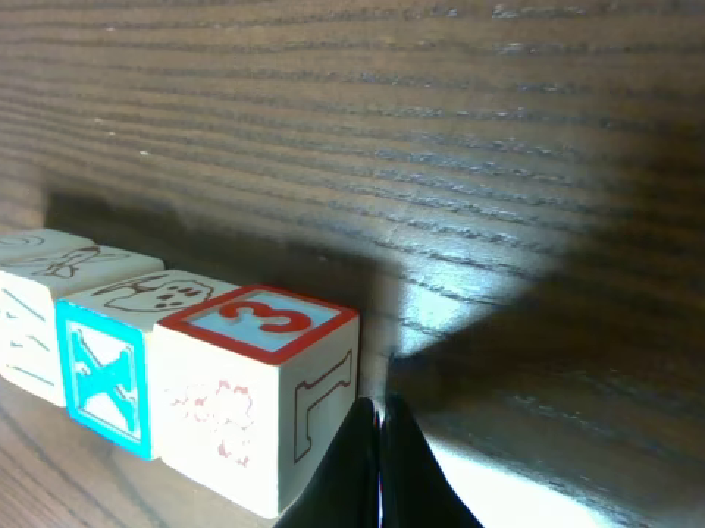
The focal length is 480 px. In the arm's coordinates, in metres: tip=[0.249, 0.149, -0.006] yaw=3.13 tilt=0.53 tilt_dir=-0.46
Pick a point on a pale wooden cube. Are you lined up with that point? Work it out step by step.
Pale wooden cube: pixel (254, 351)
Spot straight below the gripper: (389, 415)
Gap right in the image ≈ -0.012 m
Gap up in the image ≈ 0.022 m
Image right, in the arm's axes = (cos(yaw), sin(yaw)) = (cos(3.13), sin(3.13)) = (-1.000, 0.012)
Image up, in the arm's axes = (-sin(yaw), cos(yaw)) = (-0.012, -1.000)
Move = gap right × image right + gap up × image up = -0.012 × (-1.000, 0.012) + 0.022 × (-0.012, -1.000) = (0.012, -0.022) m
New position = tip + move = (0.249, 0.149) + (0.012, -0.022) = (0.261, 0.127) m
Length of the move = √(0.012² + (-0.022)²) = 0.025 m
Lined up (within 0.02 m)? 0.025 ≥ 0.02, so no
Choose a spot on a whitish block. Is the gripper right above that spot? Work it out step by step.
Whitish block: pixel (107, 316)
Spot straight below the gripper: (389, 415)
Gap right in the image ≈ -0.048 m
Gap up in the image ≈ 0.023 m
Image right, in the arm's axes = (cos(yaw), sin(yaw)) = (cos(3.13), sin(3.13)) = (-1.000, 0.012)
Image up, in the arm's axes = (-sin(yaw), cos(yaw)) = (-0.012, -1.000)
Move = gap right × image right + gap up × image up = -0.048 × (-1.000, 0.012) + 0.023 × (-0.012, -1.000) = (0.048, -0.024) m
New position = tip + move = (0.249, 0.149) + (0.048, -0.024) = (0.297, 0.125) m
Length of the move = √(0.048² + (-0.024)²) = 0.054 m
Lined up (within 0.02 m)? 0.054 ≥ 0.02, so no
